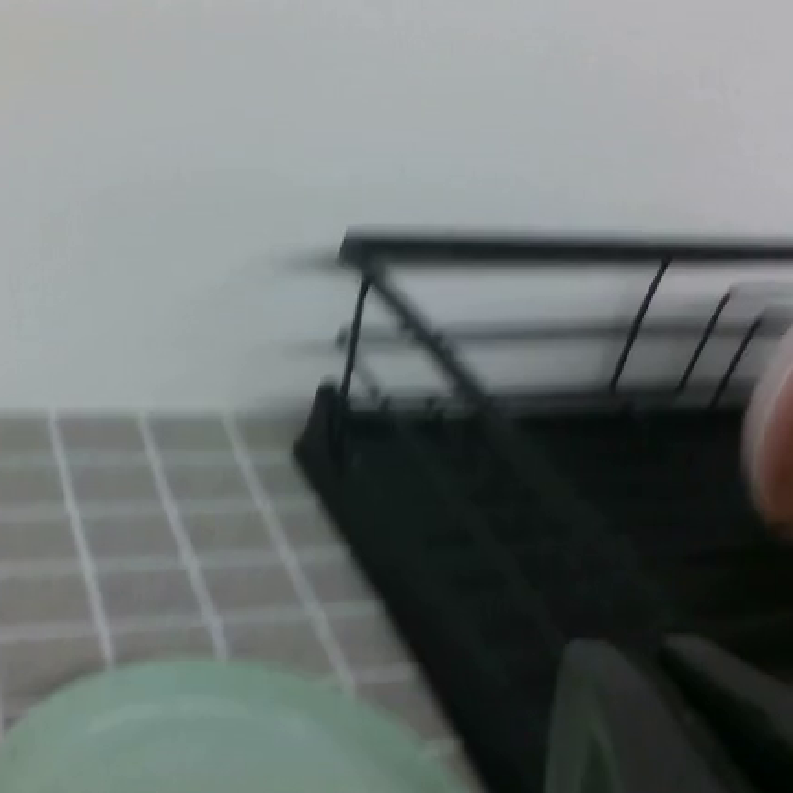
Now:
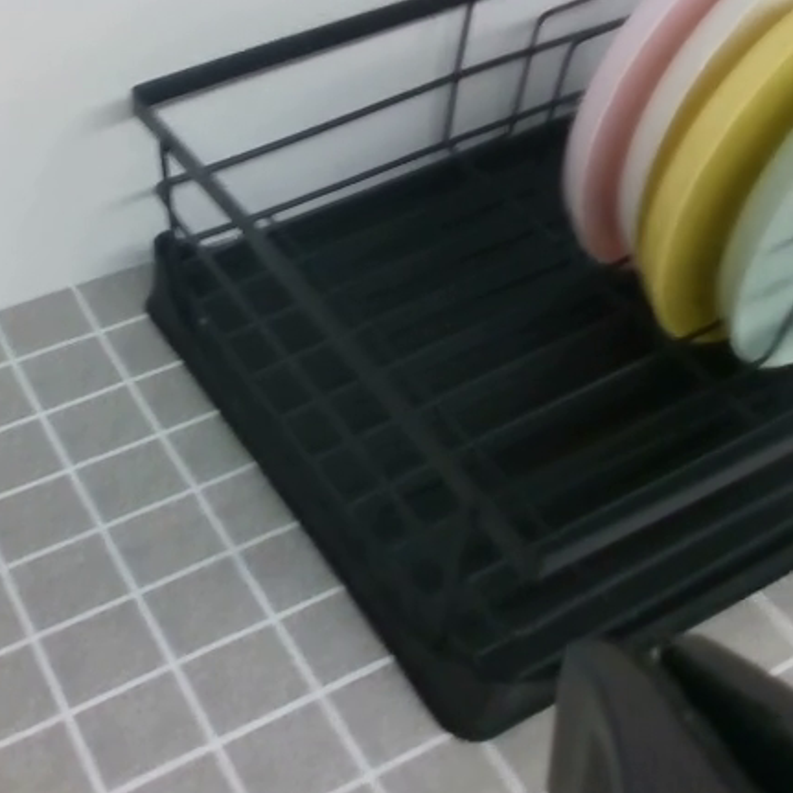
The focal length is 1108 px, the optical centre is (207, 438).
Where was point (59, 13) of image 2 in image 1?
[311, 143]
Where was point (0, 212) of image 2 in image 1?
[190, 314]
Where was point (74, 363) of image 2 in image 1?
[212, 477]
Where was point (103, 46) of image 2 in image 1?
[337, 188]
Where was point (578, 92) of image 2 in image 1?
[749, 379]
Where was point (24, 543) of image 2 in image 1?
[128, 618]
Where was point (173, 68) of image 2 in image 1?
[390, 230]
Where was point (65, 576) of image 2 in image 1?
[162, 660]
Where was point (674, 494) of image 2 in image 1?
out of view
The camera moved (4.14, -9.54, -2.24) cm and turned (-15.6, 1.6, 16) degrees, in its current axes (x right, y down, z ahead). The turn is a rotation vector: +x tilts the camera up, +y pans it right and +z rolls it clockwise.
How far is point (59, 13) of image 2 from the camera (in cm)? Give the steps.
Match in image 1: (311, 143)
Lens distortion: small
Corrected for the turn = (311, 143) rotated by (15.6, -1.6, -16) degrees = (150, -226)
Parallax in y = -226 - 13 = -239 px
Pixels from centre = -226 - 438 = -664 px
Depth = (focal length × move down - pixels from centre × move ahead) / parallax = (1108 × (-9.54) - (-664) × (-2.24)) / (-239) = (-10570.32 - 1487.36) / (-239) = -12057.68 / (-239) = 50.5 cm
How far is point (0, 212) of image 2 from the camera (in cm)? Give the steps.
Match in image 1: (190, 314)
Lens distortion: small
Corrected for the turn = (190, 314) rotated by (15.6, -1.6, -16) degrees = (77, 10)
Parallax in y = 10 - 212 = -202 px
Pixels from centre = 10 - 438 = -428 px
Depth = (focal length × move down - pixels from centre × move ahead) / parallax = (1108 × (-9.54) - (-428) × (-2.24)) / (-202) = (-10570.32 - 958.72) / (-202) = -11529.04 / (-202) = 57.1 cm
